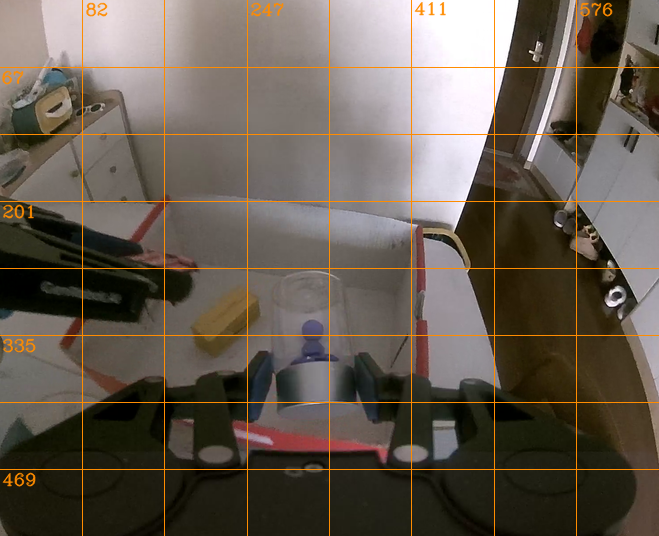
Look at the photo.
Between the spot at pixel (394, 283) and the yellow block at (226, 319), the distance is 18.9 centimeters.
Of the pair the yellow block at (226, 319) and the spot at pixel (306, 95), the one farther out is the spot at pixel (306, 95).
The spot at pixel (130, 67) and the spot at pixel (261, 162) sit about 61.5 centimeters from each other.
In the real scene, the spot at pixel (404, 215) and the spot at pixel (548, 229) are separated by 132.3 centimeters, point to point.
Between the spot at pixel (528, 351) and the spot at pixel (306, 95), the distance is 132.5 centimeters.
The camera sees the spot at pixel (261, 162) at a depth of 112.2 centimeters.
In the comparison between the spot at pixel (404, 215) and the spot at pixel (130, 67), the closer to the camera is the spot at pixel (130, 67).
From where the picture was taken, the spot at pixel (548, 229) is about 185.7 centimeters away.
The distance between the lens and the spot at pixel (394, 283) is 37.4 centimeters.
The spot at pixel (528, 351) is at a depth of 121.4 centimeters.
